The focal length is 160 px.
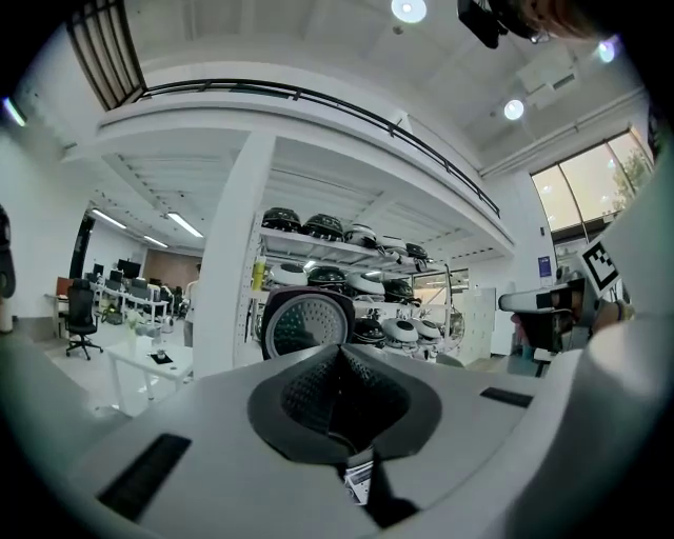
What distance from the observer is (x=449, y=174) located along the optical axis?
1.665 m

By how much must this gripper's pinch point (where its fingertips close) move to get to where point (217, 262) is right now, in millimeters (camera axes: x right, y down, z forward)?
(-693, -92, 687)

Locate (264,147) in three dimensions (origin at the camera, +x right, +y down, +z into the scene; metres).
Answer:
(-0.536, -0.914, 0.968)

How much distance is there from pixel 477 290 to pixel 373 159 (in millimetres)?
4505

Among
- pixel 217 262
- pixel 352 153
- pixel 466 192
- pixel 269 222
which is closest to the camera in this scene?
pixel 217 262

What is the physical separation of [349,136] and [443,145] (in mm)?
3357

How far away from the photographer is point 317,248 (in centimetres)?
134.2

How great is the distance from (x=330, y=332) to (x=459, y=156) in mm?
5250

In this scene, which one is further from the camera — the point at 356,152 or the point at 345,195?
the point at 345,195

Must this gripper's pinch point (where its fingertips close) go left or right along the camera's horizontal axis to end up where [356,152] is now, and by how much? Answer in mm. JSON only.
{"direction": "right", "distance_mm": 176}

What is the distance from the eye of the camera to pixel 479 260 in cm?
381.0

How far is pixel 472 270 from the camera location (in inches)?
159.07

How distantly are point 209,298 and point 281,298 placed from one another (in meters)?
0.706

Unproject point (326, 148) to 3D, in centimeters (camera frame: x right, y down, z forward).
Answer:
(-7.9, -102.5, 116.5)

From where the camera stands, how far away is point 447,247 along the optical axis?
3.801 m

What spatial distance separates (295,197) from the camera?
2333 millimetres

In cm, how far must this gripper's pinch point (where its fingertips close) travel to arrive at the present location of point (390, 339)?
157.0

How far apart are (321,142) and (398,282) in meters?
1.442

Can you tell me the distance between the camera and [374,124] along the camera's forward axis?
175.8cm

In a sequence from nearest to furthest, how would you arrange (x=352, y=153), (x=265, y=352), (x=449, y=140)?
1. (x=265, y=352)
2. (x=352, y=153)
3. (x=449, y=140)

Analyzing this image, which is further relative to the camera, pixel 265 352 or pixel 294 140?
pixel 294 140

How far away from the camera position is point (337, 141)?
1.203 m

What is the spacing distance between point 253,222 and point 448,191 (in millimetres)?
2292

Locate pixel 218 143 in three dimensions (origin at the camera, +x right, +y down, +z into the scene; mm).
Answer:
(-1073, -1149, 1027)

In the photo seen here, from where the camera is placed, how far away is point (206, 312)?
0.743 m

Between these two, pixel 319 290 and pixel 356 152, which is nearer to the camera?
pixel 319 290

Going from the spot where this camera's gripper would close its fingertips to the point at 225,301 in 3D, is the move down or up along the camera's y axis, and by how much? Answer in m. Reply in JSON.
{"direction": "down", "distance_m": 0.132}
